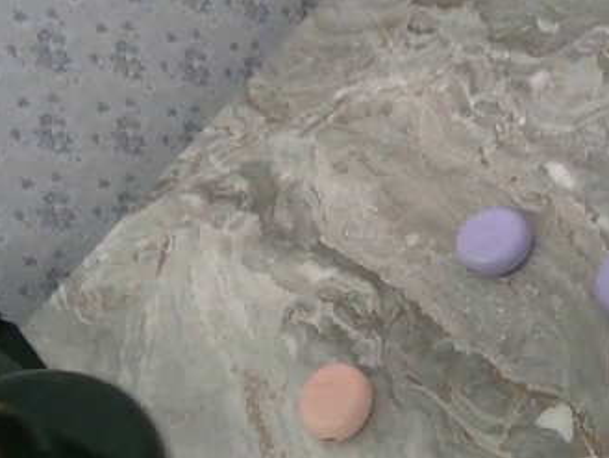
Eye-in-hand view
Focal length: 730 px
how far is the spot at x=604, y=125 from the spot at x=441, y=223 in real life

134 mm

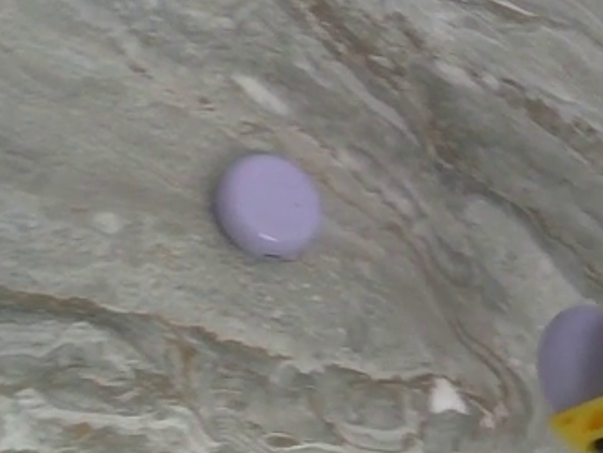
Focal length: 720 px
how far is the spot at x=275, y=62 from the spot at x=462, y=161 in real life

129 mm

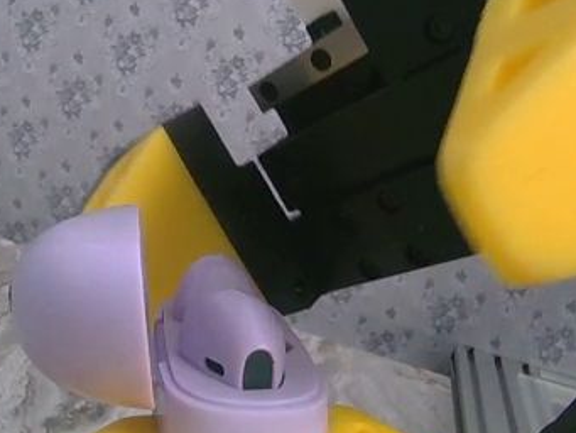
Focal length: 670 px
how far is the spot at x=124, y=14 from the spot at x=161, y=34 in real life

46 mm

